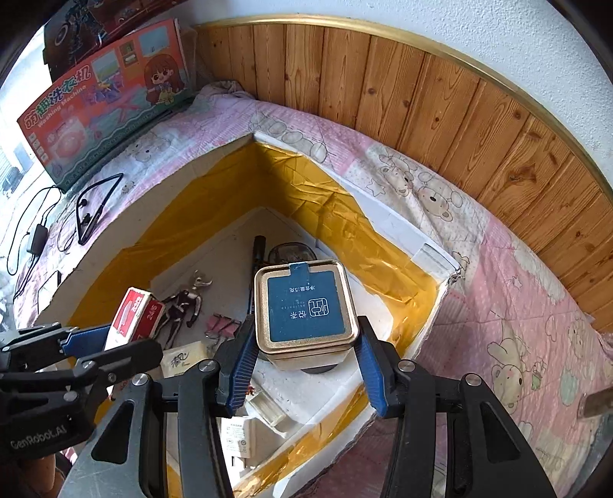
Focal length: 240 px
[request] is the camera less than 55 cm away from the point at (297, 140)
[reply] yes
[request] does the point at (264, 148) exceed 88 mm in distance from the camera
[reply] yes
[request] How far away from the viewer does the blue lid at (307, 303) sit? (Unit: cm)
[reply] approx. 11.1 cm
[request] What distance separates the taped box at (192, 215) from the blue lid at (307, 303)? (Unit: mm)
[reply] approx. 173 mm
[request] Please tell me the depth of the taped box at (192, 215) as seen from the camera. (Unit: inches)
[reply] approx. 8.6 in
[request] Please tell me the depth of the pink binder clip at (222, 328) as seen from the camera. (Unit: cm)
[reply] approx. 22.3 cm
